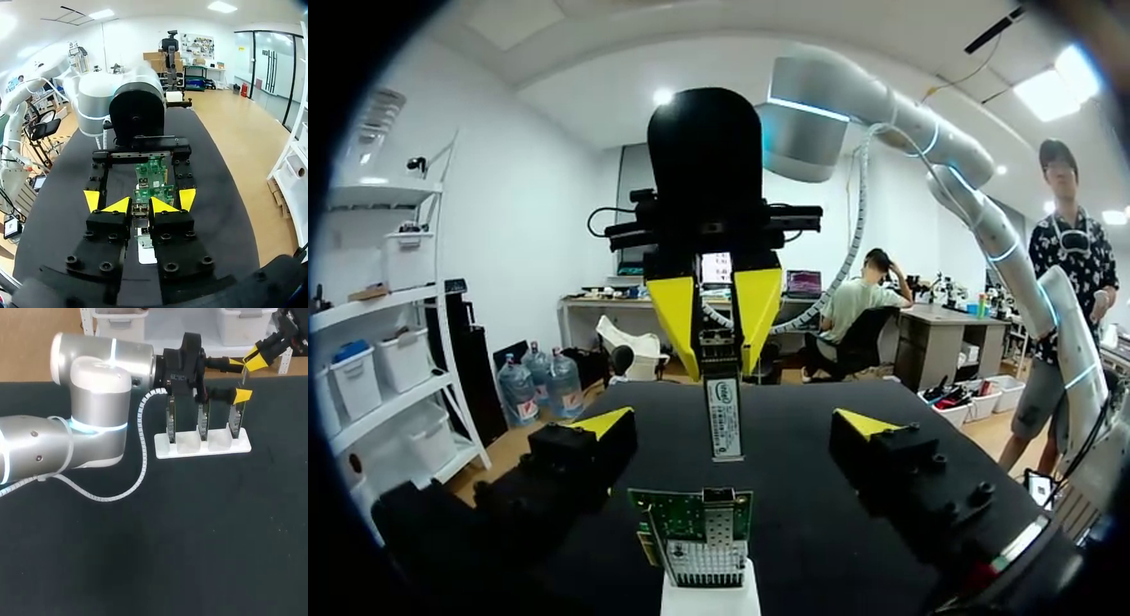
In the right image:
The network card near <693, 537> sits 0.12 metres from the camera.
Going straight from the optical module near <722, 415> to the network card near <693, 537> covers 0.09 metres.
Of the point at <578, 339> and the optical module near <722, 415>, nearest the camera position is the optical module near <722, 415>.
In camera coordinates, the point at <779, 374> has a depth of 2.11 metres.
